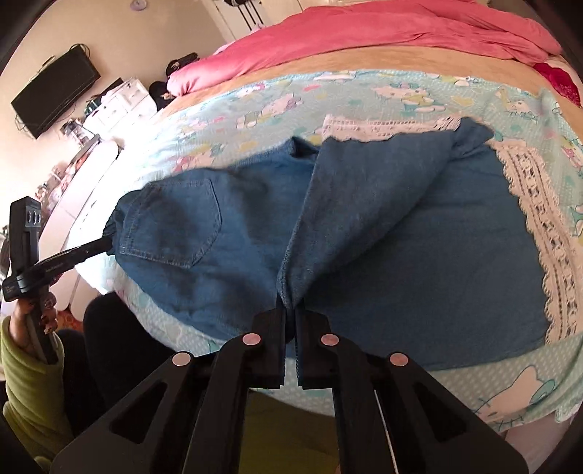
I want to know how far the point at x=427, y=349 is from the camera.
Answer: 0.106 meters
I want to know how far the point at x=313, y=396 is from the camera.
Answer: 0.131 meters
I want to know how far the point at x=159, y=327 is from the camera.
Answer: 0.212 meters
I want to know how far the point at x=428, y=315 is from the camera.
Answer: 0.115 meters
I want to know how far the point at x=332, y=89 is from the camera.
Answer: 0.322 meters
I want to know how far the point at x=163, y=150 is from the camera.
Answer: 0.459 meters
